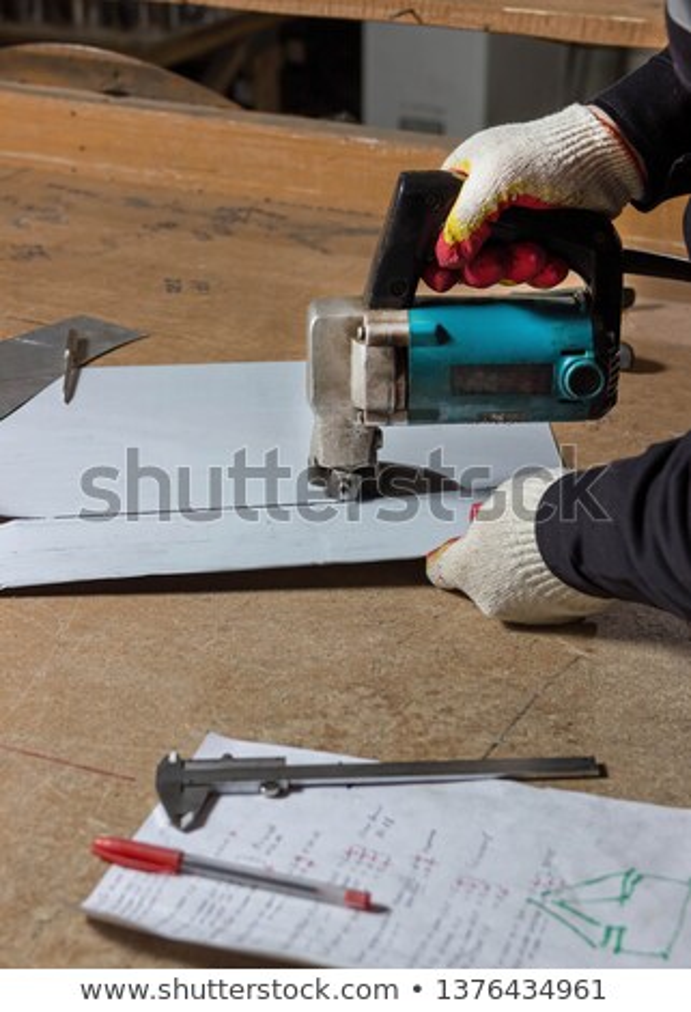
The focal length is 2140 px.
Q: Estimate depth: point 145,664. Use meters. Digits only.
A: 1.229
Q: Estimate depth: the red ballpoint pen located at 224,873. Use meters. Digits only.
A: 1.071
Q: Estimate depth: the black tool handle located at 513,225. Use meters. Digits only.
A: 1.313
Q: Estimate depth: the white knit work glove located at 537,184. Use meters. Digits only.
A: 1.317
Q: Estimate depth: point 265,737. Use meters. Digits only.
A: 1.169
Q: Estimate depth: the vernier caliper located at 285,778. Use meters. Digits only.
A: 1.128
